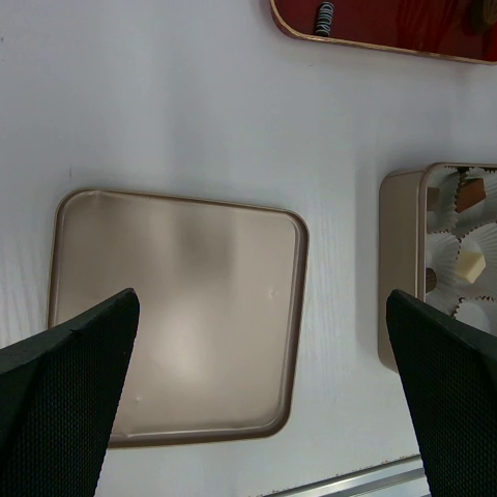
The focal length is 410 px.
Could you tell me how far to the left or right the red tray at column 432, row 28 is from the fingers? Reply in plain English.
About 15.0 centimetres right.
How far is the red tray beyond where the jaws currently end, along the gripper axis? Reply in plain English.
Looks like 30.1 centimetres.
